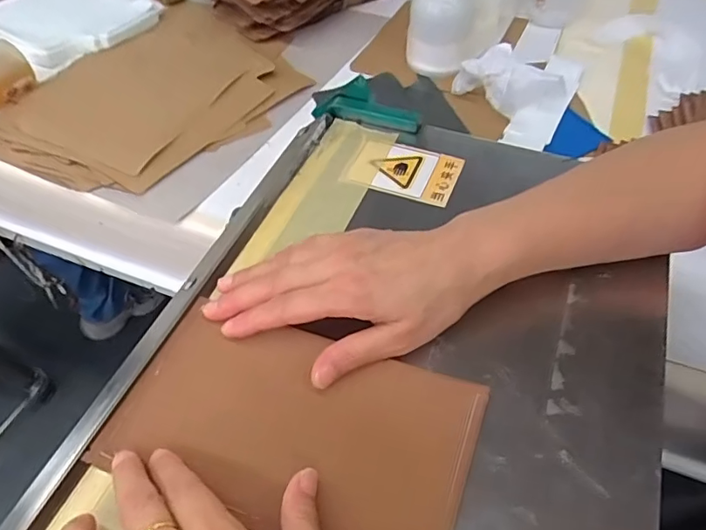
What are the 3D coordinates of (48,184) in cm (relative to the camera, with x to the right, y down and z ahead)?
(-35.7, -9.3, 62.9)

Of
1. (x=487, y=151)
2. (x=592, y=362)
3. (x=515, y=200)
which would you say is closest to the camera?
(x=592, y=362)

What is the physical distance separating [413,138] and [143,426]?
31.2 cm

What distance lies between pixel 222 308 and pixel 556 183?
0.234 m

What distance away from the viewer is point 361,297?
290mm

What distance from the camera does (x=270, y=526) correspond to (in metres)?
0.252

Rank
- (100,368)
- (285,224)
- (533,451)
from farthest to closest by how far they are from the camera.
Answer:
(100,368) > (285,224) > (533,451)

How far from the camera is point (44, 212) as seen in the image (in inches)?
26.84

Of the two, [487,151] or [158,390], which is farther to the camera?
[487,151]

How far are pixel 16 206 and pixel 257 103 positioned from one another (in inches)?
13.51

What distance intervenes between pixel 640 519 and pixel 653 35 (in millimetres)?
811

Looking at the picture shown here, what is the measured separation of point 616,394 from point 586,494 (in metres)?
0.065

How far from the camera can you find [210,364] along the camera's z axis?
0.313 m

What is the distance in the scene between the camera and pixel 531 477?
0.269 metres

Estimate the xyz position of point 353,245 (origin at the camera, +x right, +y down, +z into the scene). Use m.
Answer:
(0.001, -0.011, 0.317)

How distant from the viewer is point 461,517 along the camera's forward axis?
25.9 cm

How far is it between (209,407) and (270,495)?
0.063 meters

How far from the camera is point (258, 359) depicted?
314 millimetres

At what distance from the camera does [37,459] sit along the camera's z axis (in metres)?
1.237

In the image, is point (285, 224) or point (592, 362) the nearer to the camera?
point (592, 362)

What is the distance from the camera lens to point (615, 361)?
31.6cm

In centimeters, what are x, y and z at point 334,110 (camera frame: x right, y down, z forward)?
(-1.6, -13.5, 47.4)

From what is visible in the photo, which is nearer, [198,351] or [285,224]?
[198,351]
